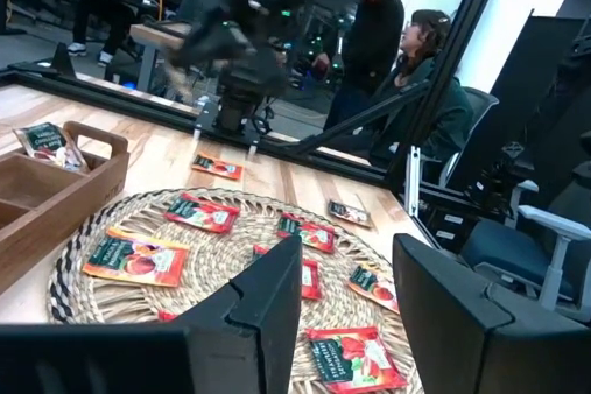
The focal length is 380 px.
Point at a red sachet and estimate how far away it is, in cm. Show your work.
Location: (317, 236)
Edges: (278, 223), (333, 242)
Size in pixels = sqrt((333 - 278)^2 + (242 - 223)^2) = 58 px
Physical size ≈ 7.7 cm
Distance from the camera = focal length * physical size / size in pixels = 380 * 7.7 / 58 = 50.4 cm
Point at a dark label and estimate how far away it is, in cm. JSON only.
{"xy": [335, 366], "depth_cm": 30.6}
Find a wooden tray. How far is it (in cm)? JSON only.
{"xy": [14, 223], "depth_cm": 27.0}
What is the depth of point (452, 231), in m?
0.895
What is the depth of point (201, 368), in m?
0.037
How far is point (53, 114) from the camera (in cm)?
58.1
